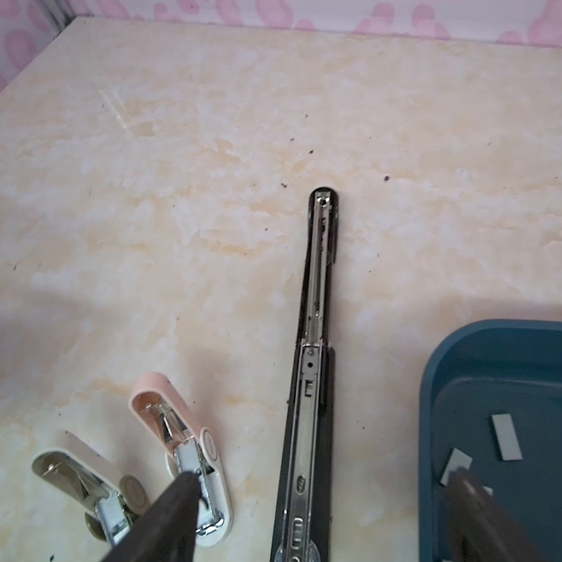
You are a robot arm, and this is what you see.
To be level with the long black stapler at (310,409), the gripper must still advance 4.5 inches.
The forward distance from the fingertips along the tool axis to the dark blue tray at (553,331) is 4.3 inches.
The lateral offset of the dark blue tray at (553,331) from the gripper fingertips is 5.5 inches right.
